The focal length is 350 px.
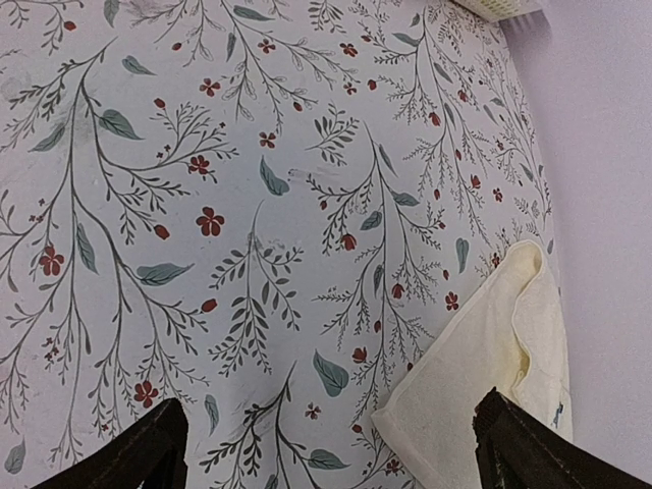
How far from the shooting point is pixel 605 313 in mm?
343

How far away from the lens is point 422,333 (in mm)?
254

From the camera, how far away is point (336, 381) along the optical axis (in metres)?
0.213

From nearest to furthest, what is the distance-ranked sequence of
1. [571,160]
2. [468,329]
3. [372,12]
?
[468,329]
[372,12]
[571,160]

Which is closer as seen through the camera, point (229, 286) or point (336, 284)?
point (229, 286)

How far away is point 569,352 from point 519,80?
409 millimetres

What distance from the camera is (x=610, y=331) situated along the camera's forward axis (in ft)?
1.093

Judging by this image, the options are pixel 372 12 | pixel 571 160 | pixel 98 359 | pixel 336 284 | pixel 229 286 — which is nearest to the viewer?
pixel 98 359

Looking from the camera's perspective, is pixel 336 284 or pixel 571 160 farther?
pixel 571 160

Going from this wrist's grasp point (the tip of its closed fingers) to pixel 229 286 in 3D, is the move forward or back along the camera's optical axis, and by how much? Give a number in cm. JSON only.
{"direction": "forward", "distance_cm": 9.9}

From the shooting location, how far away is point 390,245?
10.00 inches

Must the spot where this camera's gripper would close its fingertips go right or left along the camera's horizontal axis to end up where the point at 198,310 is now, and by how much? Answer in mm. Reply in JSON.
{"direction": "left", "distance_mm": 73}

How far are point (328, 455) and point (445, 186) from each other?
23.8 centimetres

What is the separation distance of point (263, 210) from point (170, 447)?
0.152 meters

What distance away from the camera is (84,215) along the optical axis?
0.520 ft

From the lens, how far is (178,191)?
18.7 centimetres

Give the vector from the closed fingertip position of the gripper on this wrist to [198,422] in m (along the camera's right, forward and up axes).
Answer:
(-0.074, 0.075, -0.049)

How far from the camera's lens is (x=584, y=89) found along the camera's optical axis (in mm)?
372

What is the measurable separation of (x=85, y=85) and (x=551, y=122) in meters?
0.559

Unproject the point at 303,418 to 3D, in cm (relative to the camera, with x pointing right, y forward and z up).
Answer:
(-1.5, 19.8, -11.0)

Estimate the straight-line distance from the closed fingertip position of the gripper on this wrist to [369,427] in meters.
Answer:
0.149

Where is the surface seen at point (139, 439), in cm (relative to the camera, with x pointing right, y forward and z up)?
(-4.6, 6.7, -4.8)

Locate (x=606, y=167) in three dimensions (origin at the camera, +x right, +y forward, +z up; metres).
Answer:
(0.371, 0.351, 0.099)

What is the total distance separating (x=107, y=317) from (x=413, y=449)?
228 millimetres

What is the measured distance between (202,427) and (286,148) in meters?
0.183

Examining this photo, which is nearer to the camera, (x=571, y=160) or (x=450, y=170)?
(x=450, y=170)

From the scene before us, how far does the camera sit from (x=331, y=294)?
0.732 feet
